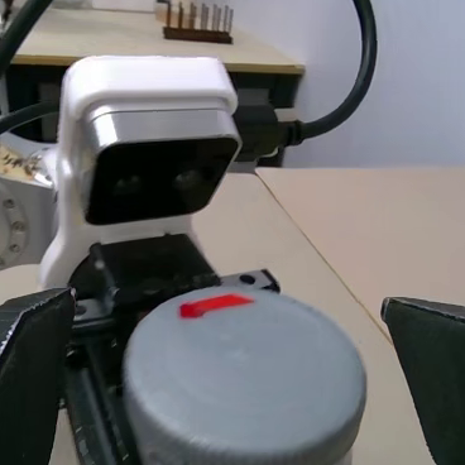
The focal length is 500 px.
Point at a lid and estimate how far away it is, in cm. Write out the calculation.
Position in the image: (243, 382)
Edge pixels: (125, 385), (364, 385)
Size in pixels = 364 - 125 = 239 px
Real size ~ 4.7 cm
Distance from the camera = focal length * real size / size in pixels = 500 * 4.7 / 239 = 9.8 cm
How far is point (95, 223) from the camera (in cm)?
16.4
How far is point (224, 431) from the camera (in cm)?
8.6
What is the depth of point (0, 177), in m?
0.217
